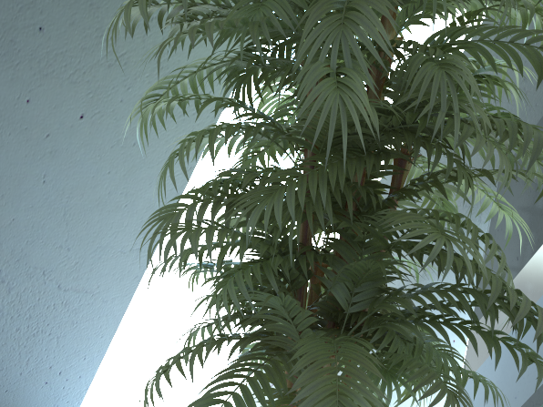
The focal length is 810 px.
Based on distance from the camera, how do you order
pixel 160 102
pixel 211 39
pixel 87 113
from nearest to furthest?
pixel 211 39 → pixel 160 102 → pixel 87 113

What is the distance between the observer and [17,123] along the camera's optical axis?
229cm

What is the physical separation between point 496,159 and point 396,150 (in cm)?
139

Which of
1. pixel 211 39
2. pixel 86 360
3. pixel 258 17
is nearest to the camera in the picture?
pixel 211 39

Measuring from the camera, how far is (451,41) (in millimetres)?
1640

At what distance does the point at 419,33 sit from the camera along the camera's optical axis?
2809 mm

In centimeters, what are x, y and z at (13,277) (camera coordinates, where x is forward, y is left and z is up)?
(264, 86, -25)

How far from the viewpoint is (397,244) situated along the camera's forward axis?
5.11 feet

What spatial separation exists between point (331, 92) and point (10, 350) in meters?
2.02

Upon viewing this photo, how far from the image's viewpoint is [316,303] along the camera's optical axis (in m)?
1.56

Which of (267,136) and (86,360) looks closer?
(267,136)

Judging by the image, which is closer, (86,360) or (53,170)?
(53,170)

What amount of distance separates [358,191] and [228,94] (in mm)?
950

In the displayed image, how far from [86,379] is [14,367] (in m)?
0.29

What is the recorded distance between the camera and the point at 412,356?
144cm

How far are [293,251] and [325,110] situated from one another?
1.35 ft

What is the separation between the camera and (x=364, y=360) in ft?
4.27

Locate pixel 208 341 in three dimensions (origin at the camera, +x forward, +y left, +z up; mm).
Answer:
(1674, 132, -290)

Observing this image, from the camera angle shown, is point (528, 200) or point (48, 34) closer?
point (48, 34)

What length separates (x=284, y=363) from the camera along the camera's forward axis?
1516 mm

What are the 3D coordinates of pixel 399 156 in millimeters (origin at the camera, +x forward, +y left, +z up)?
(1583, -244, 90)

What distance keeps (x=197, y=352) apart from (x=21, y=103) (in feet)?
3.32

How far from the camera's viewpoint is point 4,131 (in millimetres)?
2295
